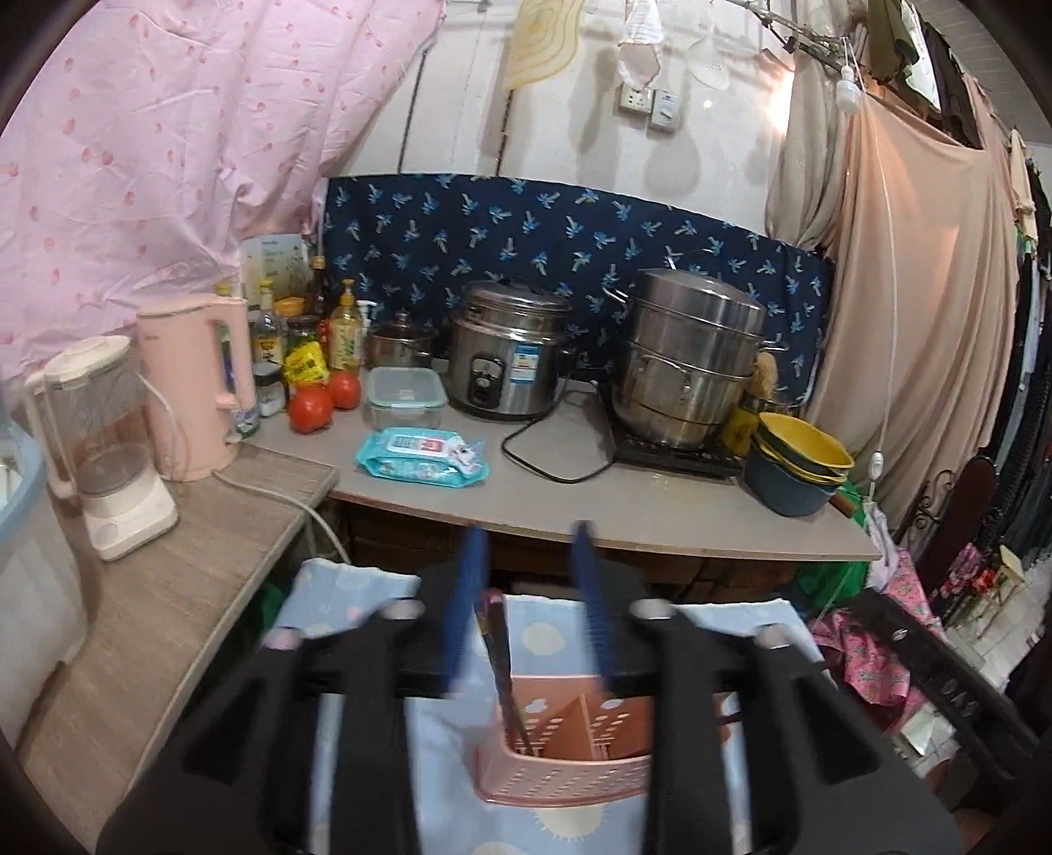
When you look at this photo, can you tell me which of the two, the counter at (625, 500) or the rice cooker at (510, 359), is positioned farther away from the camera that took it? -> the rice cooker
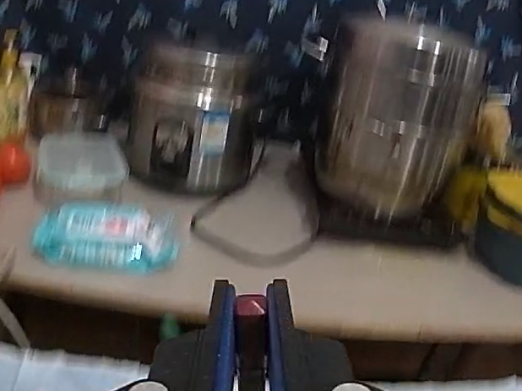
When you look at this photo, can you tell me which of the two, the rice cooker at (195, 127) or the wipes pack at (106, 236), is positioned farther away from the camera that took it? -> the rice cooker
